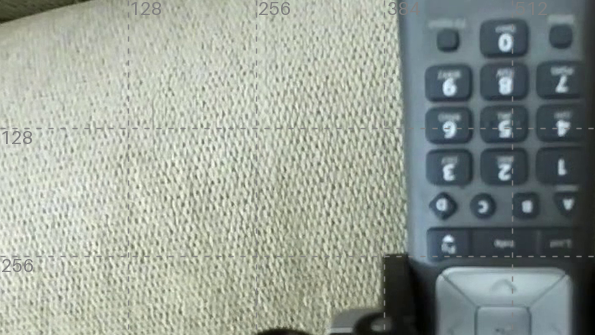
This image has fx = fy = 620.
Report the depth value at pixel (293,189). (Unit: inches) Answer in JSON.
{"estimate_in": 10.3}
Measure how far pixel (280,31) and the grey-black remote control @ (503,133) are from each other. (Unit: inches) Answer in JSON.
{"estimate_in": 6.5}
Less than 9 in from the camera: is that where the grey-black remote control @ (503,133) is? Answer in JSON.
{"estimate": true}
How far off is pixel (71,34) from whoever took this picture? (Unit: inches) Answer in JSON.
{"estimate_in": 13.6}
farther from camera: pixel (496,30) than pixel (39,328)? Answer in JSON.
{"estimate": false}
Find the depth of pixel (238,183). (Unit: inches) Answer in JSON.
{"estimate_in": 10.6}
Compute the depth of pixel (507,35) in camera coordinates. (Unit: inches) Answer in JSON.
{"estimate_in": 5.4}
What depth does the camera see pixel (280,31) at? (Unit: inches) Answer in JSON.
{"estimate_in": 11.3}
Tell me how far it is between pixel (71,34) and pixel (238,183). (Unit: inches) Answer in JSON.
{"estimate_in": 5.5}
